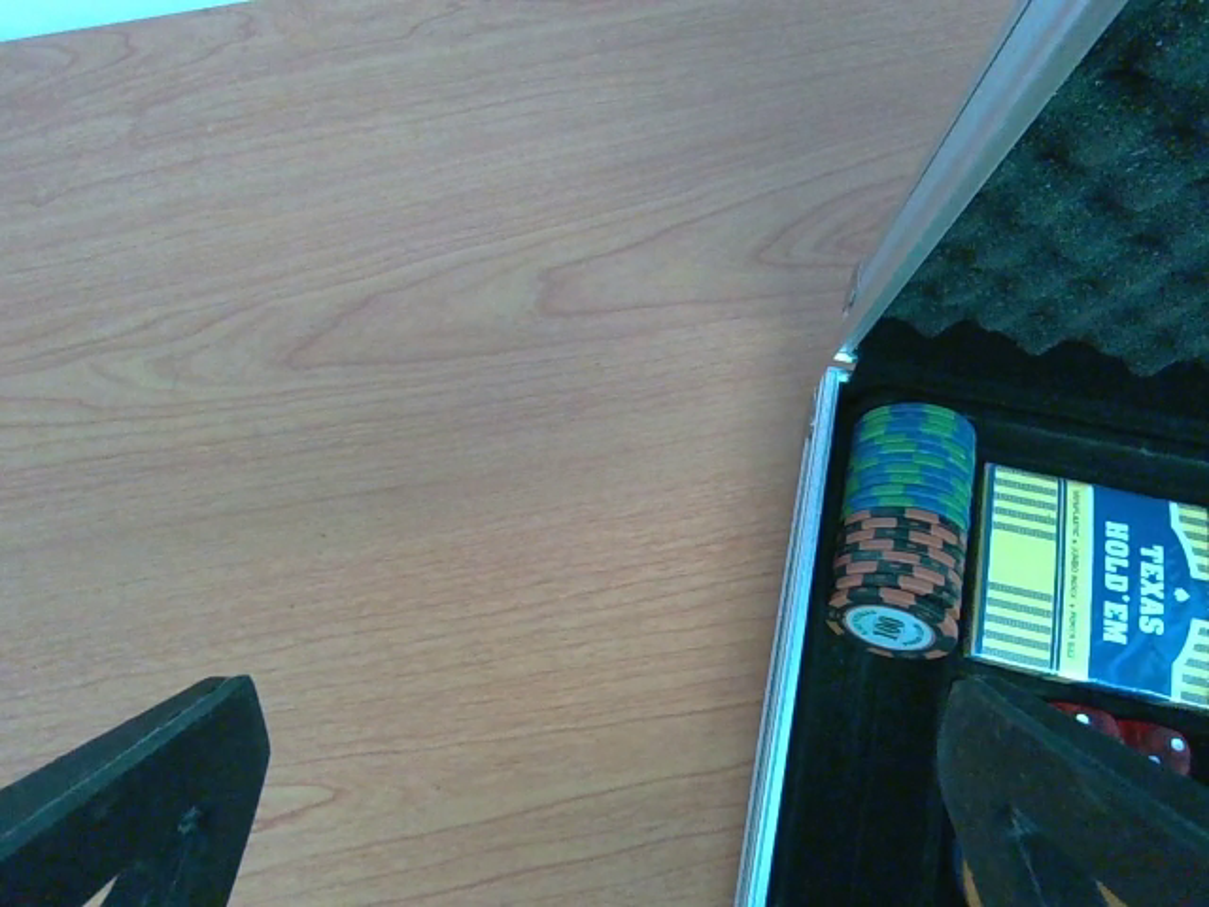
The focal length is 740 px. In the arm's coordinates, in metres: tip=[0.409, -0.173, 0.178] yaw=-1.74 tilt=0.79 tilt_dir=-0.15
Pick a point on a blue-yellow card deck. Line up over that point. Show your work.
Blue-yellow card deck: at (1092, 571)
Spot straight below the gripper: (617, 731)
Offset right in the image ≈ 0.151 m
Offset up in the image ≈ 0.046 m
Image right, in the arm's axes = (cos(yaw), sin(yaw)) = (cos(-1.74), sin(-1.74)) = (-0.168, -0.986)
Image up, in the arm's axes = (-sin(yaw), cos(yaw)) = (0.986, -0.168)
Move = offset right × image right + offset up × image up = 0.151 × (-0.168, -0.986) + 0.046 × (0.986, -0.168) = (0.020, -0.157) m
Target = tip + move = (0.409, -0.173) + (0.020, -0.157) = (0.429, -0.330) m
Length of the move = √(0.020² + (-0.157)²) = 0.158 m
Lined up before the move (within 0.02 m)? 0.158 ≥ 0.02, so no
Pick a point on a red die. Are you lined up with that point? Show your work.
Red die: at (1174, 751)
Spot straight below the gripper: (617, 731)
Offset right in the image ≈ 0.167 m
Offset up in the image ≈ -0.007 m
Image right, in the arm's axes = (cos(yaw), sin(yaw)) = (cos(-1.74), sin(-1.74)) = (-0.168, -0.986)
Image up, in the arm's axes = (-sin(yaw), cos(yaw)) = (0.986, -0.168)
Move = offset right × image right + offset up × image up = 0.167 × (-0.168, -0.986) + (-0.007) × (0.986, -0.168) = (-0.035, -0.163) m
Target = tip + move = (0.409, -0.173) + (-0.035, -0.163) = (0.374, -0.336) m
Length of the move = √((-0.035)² + (-0.163)²) = 0.167 m
Lined up (within 0.02 m)? 0.167 ≥ 0.02, so no
